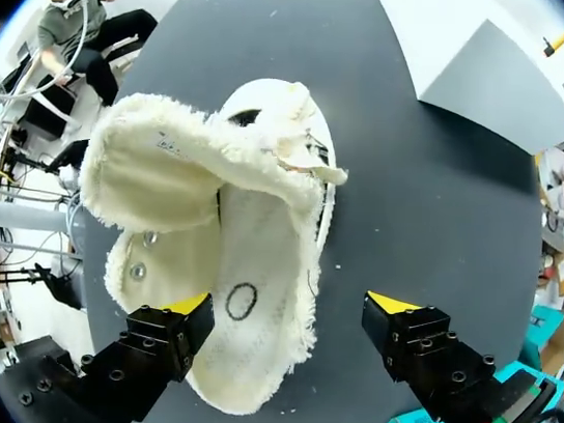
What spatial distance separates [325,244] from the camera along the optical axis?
0.568 ft

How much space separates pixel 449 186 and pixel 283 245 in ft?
0.587

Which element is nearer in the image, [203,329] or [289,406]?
[203,329]

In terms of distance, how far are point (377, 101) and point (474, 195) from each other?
0.494ft

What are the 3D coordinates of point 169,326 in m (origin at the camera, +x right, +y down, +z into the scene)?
(-0.043, 0.042, 0.066)

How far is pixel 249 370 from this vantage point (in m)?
0.139

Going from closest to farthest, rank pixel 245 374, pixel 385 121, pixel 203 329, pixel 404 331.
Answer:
1. pixel 404 331
2. pixel 203 329
3. pixel 245 374
4. pixel 385 121

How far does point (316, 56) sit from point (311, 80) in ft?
0.134

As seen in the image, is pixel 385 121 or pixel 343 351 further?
pixel 385 121

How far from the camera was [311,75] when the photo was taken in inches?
7.66

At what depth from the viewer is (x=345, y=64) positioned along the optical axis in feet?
0.643

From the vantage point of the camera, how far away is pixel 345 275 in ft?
0.558

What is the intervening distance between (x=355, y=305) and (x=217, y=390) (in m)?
0.137

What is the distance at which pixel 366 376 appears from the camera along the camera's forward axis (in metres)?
0.156

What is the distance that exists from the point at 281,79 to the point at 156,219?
18.1 cm

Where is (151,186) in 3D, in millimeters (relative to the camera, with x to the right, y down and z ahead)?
(-58, -12, 84)

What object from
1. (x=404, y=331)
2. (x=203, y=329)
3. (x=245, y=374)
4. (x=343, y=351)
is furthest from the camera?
(x=343, y=351)

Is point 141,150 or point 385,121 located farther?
point 385,121

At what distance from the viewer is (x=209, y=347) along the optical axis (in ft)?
0.489

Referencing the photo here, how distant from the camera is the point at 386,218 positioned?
17.5cm

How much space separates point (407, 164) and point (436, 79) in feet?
0.337

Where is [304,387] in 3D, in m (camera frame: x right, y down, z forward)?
(0.019, 0.165, 0.157)

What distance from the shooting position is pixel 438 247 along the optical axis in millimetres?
170
